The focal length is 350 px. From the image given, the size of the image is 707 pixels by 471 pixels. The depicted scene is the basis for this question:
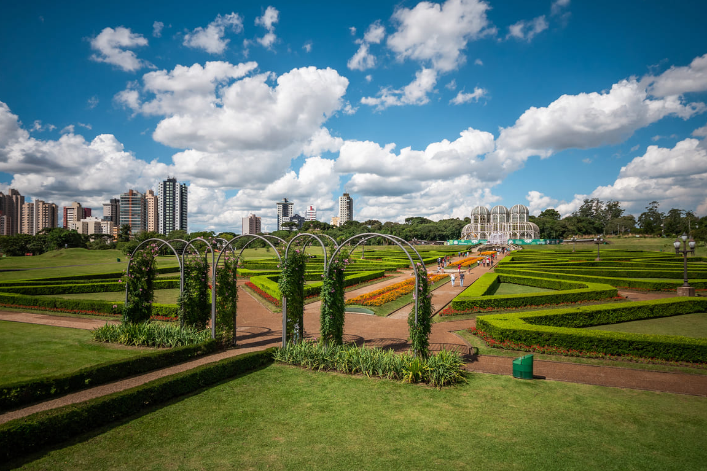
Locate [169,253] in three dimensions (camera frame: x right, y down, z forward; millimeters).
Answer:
(-36574, 3644, 70315)

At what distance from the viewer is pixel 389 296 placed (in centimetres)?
2004

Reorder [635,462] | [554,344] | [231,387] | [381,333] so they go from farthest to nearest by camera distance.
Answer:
[381,333] > [554,344] > [231,387] > [635,462]

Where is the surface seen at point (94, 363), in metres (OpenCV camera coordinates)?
(-7.63, 3.78, 10.45)

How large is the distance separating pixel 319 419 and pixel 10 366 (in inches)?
370

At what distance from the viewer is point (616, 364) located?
10.5 metres

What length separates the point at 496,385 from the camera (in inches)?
347

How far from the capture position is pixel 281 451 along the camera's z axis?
5.94 meters

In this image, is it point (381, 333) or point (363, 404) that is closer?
point (363, 404)

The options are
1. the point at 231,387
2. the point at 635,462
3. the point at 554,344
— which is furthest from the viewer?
the point at 554,344

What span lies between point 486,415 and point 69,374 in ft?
31.1

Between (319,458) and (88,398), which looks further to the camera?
(88,398)

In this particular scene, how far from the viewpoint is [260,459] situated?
5733 millimetres

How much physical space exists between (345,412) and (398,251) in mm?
49438

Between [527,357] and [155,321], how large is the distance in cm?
1535

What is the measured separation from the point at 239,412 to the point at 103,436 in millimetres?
2365

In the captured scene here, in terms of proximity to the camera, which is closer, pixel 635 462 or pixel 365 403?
pixel 635 462

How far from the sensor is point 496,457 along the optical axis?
571 centimetres

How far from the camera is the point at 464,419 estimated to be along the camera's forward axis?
7040 mm

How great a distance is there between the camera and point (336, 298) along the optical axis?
1099cm

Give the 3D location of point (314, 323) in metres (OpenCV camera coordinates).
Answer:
(-1.75, 4.04, 16.02)

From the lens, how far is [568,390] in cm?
845

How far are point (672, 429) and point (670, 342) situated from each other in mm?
5084
